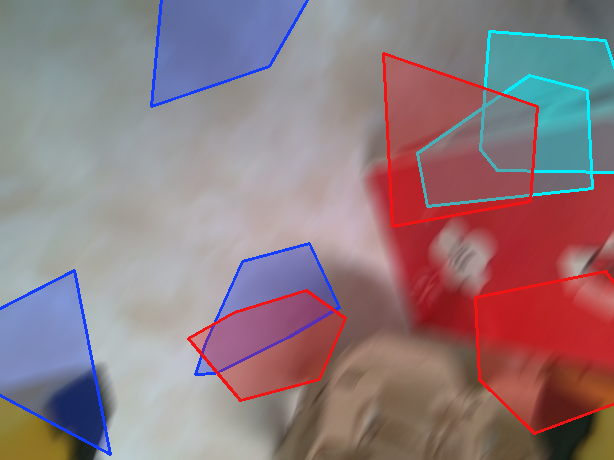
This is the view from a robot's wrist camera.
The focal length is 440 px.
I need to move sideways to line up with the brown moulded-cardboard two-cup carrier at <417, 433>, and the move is 5 centimetres to the right.
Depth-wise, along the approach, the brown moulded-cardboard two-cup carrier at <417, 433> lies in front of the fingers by 10 centimetres.
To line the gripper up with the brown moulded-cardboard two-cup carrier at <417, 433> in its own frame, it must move 14 centimetres down.
